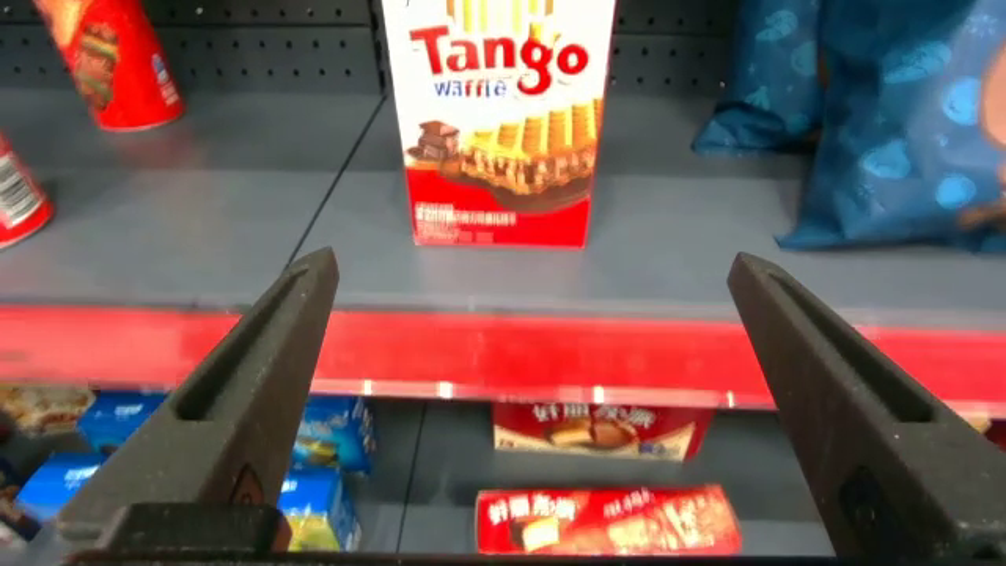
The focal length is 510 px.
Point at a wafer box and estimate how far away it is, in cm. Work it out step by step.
Location: (500, 118)
Opposite edges: (400, 124), (602, 124)
Apparent size = 602 - 400 = 202 px
Real size ≈ 10.7 cm
Distance = focal length · real size / apparent size = 510 · 10.7 / 202 = 27.0 cm
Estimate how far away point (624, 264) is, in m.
0.293
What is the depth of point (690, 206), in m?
0.342
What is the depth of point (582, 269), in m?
0.291
